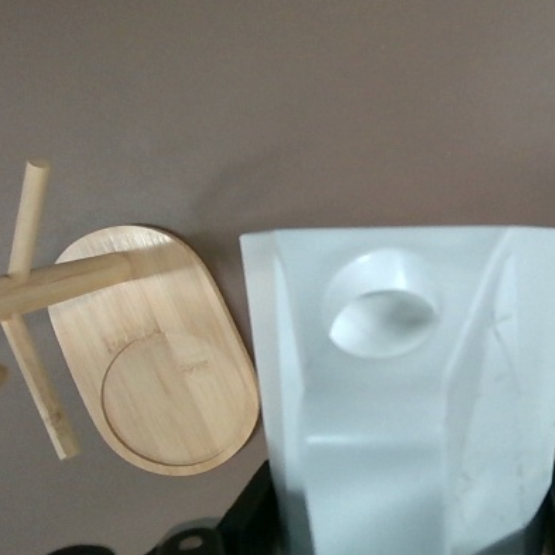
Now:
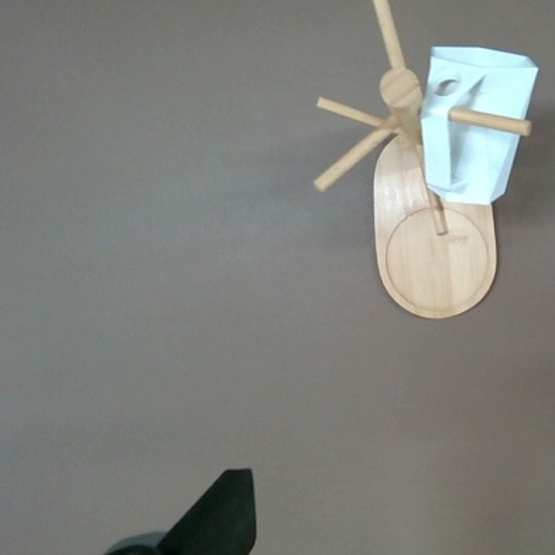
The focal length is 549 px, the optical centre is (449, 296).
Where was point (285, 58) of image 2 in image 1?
out of view
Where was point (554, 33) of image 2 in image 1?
[246, 58]
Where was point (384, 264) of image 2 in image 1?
[105, 421]
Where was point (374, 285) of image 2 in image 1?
[107, 449]
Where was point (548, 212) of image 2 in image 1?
hidden
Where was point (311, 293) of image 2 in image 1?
[20, 481]
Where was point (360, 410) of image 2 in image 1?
out of view
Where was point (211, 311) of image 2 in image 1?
out of view
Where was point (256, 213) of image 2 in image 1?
out of view
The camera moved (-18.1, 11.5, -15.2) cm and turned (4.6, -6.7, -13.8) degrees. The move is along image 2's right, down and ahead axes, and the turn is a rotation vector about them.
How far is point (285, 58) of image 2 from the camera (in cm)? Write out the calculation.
Same point in image 1: out of view, so can't triangulate
Depth ≈ 62.1 cm
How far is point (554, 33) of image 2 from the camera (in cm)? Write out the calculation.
Same point in image 1: (246, 58)
Lens distortion: small
Corrected for the turn = (246, 58) rotated by (-4.6, 6.7, 13.8) degrees = (374, 83)
Disparity in x = 374 - 554 = -180 px
Pixels from centre = 374 - 449 = -75 px
Depth = (focal length × move right - pixels from centre × move ahead) / disparity = (549 × (-18.1) - (-75) × (-15.2)) / (-180) = (-9936.9 - 1140) / (-180) = -11076.9 / (-180) = 61.5 cm
